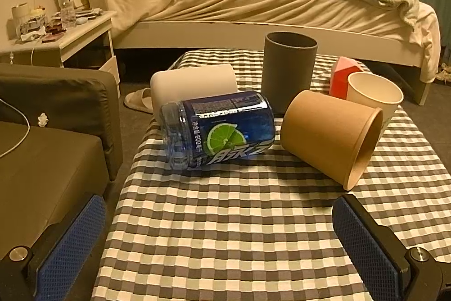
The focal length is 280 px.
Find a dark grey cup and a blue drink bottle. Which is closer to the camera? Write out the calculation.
Dark grey cup: pixel (289, 72), depth ≈ 34.0 cm
Blue drink bottle: pixel (217, 130), depth ≈ 26.2 cm
Compare the depths: 26.2 < 34.0
Answer: blue drink bottle
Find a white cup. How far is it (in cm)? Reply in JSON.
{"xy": [192, 88], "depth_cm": 31.7}
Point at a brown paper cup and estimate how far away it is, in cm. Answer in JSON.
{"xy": [332, 137], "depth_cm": 23.9}
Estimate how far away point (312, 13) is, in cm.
122.0
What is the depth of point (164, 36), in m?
1.309
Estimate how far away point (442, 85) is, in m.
1.674
